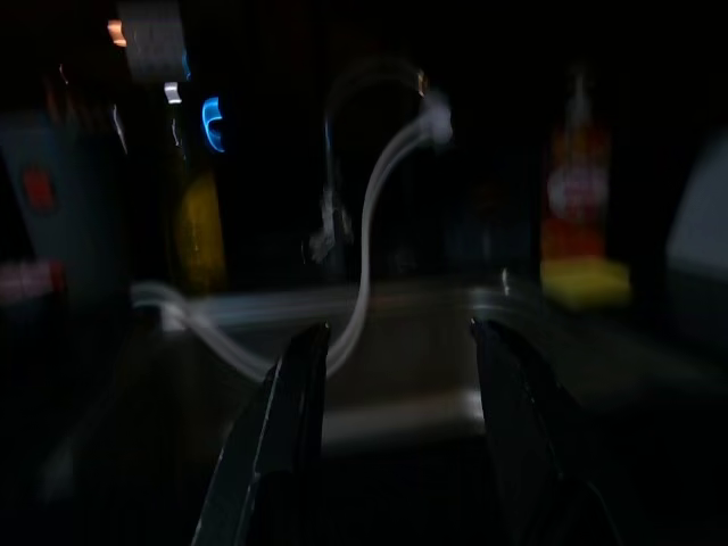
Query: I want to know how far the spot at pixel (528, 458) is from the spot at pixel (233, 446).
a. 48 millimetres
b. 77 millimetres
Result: a
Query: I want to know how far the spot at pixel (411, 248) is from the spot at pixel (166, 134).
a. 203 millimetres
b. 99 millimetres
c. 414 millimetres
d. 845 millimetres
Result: c
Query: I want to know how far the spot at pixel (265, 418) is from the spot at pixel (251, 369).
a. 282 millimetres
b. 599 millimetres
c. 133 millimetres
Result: b
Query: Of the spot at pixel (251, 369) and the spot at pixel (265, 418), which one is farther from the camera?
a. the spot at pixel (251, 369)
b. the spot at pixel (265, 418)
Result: a
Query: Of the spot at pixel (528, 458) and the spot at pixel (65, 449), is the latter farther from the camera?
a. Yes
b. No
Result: a
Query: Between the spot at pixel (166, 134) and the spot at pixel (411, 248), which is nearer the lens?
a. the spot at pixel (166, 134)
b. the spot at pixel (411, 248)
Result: a
